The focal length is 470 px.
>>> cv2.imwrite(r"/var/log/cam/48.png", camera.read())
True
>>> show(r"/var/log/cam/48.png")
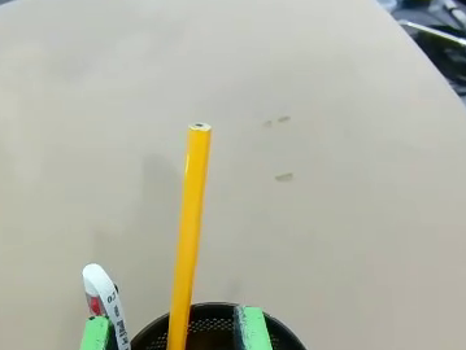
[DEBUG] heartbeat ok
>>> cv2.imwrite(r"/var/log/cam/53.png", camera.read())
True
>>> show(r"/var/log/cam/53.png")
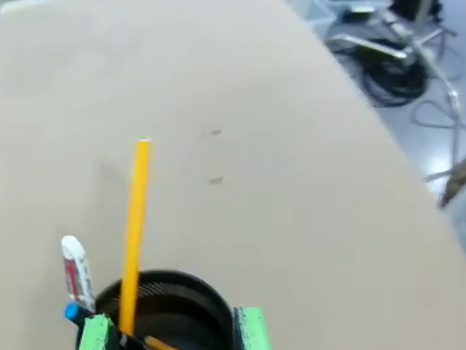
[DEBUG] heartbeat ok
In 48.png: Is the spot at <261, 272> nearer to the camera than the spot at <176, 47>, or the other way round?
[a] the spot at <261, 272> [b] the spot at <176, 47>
a
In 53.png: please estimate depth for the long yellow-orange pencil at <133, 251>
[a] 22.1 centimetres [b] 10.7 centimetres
a
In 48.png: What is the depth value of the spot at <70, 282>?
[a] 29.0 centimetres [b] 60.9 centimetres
a
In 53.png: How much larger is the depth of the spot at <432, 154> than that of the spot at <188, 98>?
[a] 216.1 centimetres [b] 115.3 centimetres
b
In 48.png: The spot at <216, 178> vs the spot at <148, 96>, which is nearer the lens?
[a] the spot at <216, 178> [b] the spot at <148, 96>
a
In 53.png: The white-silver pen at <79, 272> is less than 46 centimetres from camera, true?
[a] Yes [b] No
a
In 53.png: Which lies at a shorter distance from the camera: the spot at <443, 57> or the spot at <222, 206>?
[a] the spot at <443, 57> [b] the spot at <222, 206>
b
